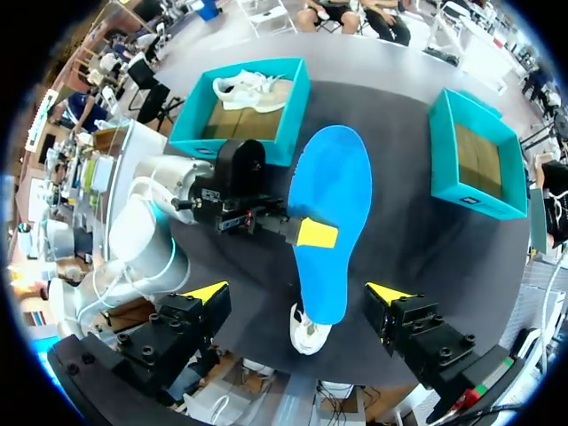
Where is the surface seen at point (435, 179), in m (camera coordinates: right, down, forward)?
(0.379, -0.106, 0.402)

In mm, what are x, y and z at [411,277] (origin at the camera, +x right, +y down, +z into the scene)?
(313, 161, 424)

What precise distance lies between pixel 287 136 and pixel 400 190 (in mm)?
328

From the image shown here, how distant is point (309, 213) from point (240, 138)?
1.523 ft

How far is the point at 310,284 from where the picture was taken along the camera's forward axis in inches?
8.61

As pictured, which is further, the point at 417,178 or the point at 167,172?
the point at 417,178

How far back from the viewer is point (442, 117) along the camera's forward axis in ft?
1.11

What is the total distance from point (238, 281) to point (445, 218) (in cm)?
64.0

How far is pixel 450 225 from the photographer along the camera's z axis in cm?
40.8

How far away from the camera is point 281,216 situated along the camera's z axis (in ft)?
0.63

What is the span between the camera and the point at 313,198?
196 mm

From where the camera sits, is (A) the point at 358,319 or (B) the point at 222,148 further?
(A) the point at 358,319

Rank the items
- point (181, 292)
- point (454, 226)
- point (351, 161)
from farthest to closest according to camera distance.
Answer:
point (181, 292) > point (454, 226) > point (351, 161)

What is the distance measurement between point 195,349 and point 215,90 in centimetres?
65.2

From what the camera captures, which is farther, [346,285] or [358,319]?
[358,319]

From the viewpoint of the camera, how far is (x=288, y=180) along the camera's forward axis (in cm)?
50.6

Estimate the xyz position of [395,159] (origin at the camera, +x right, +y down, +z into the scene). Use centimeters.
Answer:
(27.5, -16.5, 45.2)

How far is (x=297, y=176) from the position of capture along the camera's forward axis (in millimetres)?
199

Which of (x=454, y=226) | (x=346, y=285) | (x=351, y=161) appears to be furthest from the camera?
(x=454, y=226)

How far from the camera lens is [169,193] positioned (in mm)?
202

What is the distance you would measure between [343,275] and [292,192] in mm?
110

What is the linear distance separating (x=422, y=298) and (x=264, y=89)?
58.2cm

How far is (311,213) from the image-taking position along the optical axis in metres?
0.20
